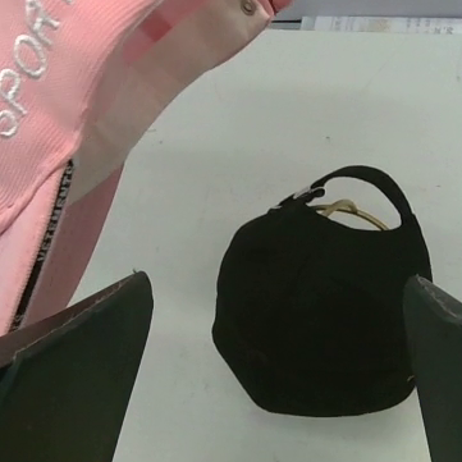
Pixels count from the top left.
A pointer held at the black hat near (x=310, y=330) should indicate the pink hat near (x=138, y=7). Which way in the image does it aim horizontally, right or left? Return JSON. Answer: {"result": "left"}
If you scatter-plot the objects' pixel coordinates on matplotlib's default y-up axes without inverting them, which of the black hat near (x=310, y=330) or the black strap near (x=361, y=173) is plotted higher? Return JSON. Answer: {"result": "the black hat"}
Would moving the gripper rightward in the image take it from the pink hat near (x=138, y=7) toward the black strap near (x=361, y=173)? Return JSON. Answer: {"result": "yes"}
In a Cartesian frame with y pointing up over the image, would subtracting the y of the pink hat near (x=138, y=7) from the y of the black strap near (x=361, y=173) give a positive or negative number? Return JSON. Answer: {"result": "negative"}
